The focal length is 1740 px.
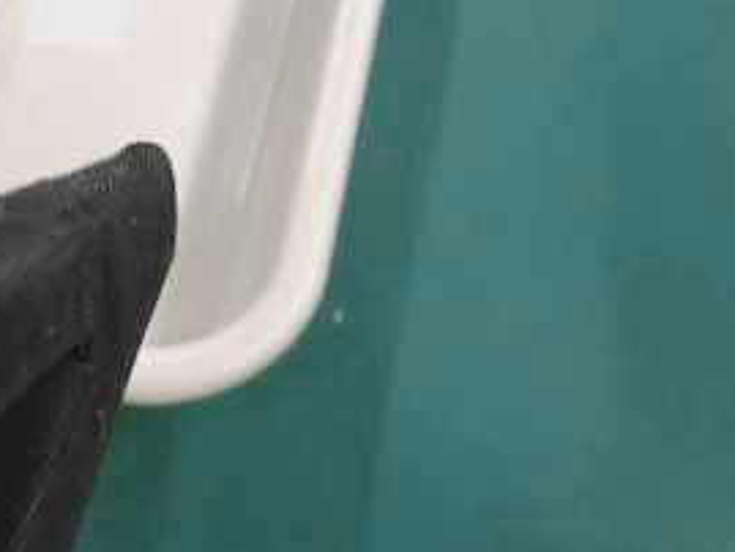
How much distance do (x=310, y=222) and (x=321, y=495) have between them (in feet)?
0.19

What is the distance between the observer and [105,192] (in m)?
0.14

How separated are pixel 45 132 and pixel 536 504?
0.15 m

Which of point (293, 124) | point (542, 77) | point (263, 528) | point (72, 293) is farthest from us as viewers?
point (542, 77)

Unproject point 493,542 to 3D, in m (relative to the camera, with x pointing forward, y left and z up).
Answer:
(0.358, -0.026, -0.054)

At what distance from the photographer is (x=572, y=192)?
40.2 cm

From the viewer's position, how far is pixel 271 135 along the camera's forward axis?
16.06 inches

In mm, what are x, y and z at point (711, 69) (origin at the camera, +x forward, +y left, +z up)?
(420, -84, 50)

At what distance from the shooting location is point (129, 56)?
42.5cm

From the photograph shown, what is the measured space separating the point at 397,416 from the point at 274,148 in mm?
71

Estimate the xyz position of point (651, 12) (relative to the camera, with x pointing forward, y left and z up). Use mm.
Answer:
(430, -71, 66)

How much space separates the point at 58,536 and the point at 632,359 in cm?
25.3

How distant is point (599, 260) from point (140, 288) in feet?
0.81

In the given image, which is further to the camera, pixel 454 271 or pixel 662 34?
pixel 662 34

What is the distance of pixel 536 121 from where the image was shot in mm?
413

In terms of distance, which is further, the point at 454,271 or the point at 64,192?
the point at 454,271

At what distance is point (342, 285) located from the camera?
1.279ft

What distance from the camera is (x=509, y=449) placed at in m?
0.37

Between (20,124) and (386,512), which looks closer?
(386,512)

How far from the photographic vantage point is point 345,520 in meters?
0.36

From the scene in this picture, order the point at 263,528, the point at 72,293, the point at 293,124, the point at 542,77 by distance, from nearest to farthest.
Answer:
the point at 72,293, the point at 263,528, the point at 293,124, the point at 542,77

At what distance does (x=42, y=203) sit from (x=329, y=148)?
220 millimetres

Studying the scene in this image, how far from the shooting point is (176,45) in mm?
426
